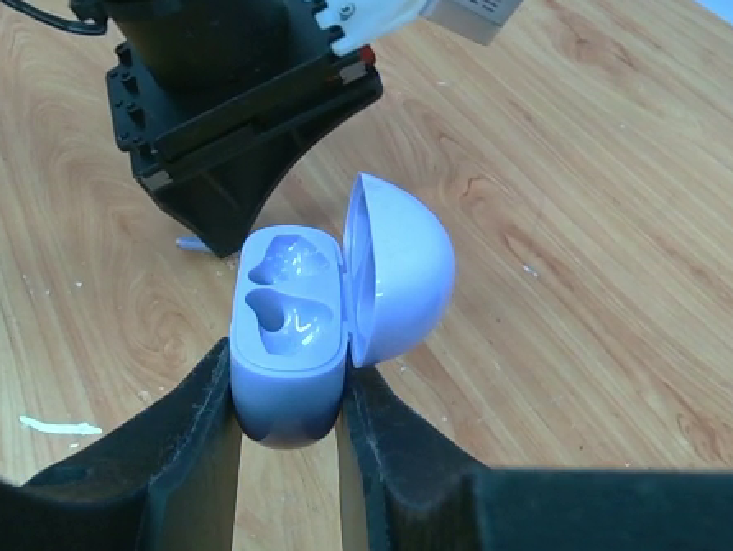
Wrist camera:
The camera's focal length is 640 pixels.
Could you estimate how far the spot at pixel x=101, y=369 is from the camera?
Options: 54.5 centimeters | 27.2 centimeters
27.2 centimeters
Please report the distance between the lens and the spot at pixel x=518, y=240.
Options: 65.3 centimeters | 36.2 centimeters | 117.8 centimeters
36.2 centimeters
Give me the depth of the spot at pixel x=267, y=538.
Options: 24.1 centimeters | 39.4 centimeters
24.1 centimeters
